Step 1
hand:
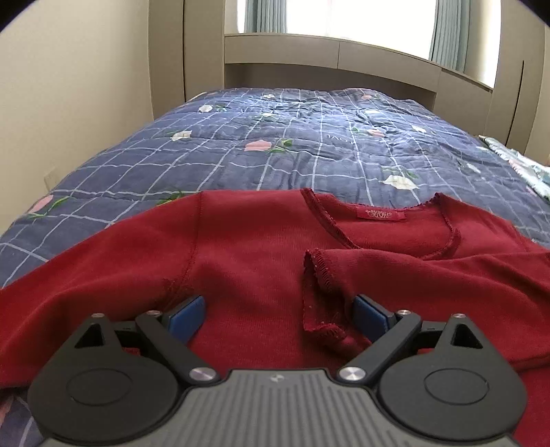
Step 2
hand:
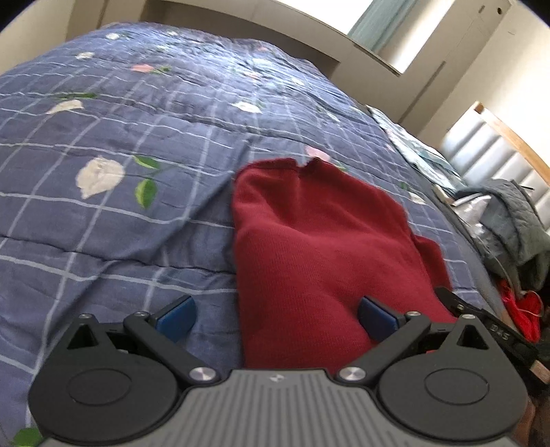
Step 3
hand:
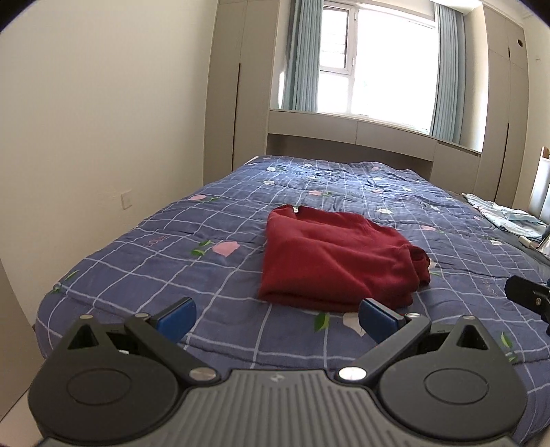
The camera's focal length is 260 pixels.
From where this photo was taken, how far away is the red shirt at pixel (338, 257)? About 326 mm.
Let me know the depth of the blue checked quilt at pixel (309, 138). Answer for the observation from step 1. I'd say 442 mm.
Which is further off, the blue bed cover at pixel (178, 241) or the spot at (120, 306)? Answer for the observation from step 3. The farther one is the blue bed cover at pixel (178, 241).
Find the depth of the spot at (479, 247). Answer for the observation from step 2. It's roughly 610 mm from the lens.
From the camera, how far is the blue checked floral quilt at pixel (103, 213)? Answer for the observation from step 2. Maybe 153 mm.
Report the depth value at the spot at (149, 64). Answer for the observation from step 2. I'd say 366 mm.
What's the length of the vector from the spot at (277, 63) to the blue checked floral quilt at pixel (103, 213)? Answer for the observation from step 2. Close to 888 mm.
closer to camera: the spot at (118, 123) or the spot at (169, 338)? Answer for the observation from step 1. The spot at (169, 338), I think.
